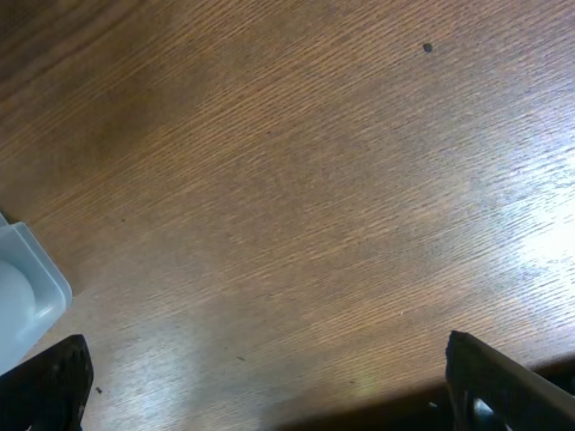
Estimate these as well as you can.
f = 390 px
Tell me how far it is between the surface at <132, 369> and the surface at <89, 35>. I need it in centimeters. About 24.3 cm
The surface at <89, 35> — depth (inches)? About 8.7 in
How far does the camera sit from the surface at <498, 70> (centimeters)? About 20.9 cm
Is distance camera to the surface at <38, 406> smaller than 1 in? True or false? False
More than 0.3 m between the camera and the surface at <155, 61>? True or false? False
